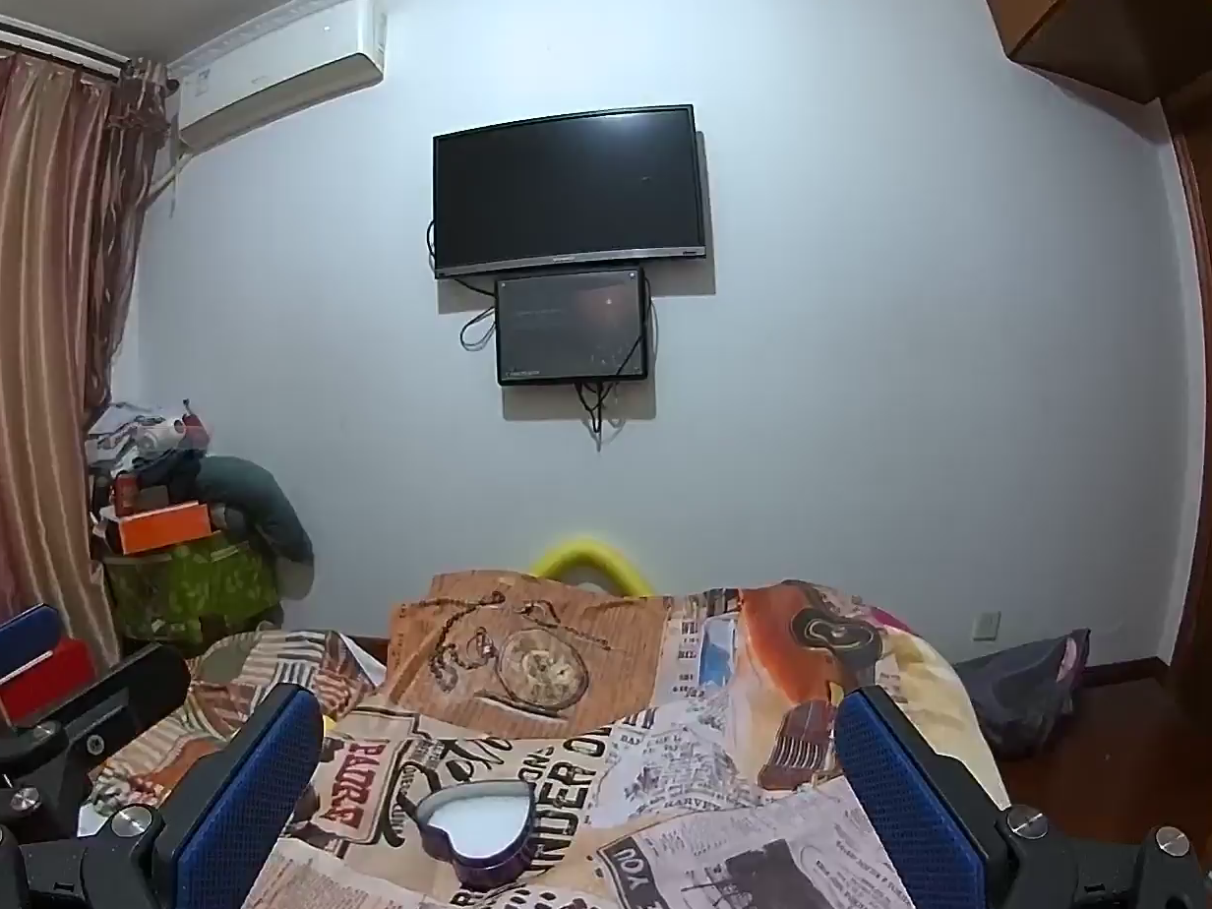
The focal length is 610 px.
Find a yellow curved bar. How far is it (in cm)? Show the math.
Pixel: (583, 552)
Endpoints: (546, 553), (642, 575)
Apparent size = sqrt((642 - 546)^2 + (575 - 553)^2) = 98 px
Actual size ≈ 27.2 cm
Distance from the camera = focal length * actual size / apparent size = 610 * 27.2 / 98 = 169.3 cm
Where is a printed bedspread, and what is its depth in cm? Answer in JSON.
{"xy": [666, 730], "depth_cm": 60.0}
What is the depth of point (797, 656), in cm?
79.9
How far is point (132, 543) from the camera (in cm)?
135.4
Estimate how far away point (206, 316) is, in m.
1.78
